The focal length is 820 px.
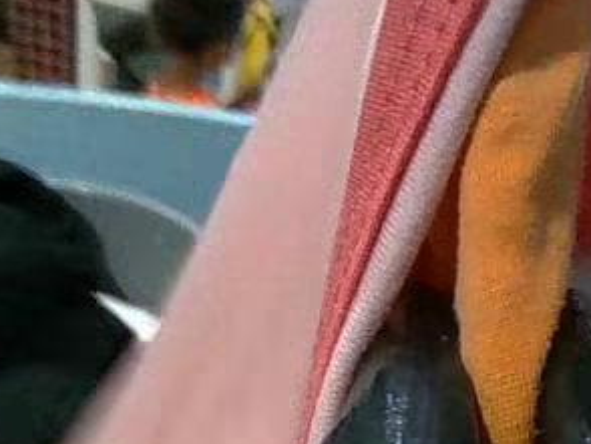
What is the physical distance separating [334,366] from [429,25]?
0.04 metres

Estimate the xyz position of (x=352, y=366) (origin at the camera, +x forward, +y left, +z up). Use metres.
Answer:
(0.078, -0.006, -0.014)

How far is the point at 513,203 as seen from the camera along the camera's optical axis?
0.244 ft

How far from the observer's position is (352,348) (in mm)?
78

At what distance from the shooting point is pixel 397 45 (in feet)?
0.28

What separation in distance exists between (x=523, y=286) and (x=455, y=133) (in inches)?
0.64

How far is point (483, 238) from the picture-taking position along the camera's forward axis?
0.07 m

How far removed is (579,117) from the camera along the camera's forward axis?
0.258 feet

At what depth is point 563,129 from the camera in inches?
3.03

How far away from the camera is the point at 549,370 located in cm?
6.8

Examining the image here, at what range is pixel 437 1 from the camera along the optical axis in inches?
3.20

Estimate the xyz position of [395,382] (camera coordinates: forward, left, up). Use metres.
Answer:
(0.067, -0.008, -0.013)

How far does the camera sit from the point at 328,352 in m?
0.08

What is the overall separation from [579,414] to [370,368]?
0.063 feet

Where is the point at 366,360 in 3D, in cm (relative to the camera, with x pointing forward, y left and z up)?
(7.5, -0.7, -1.3)
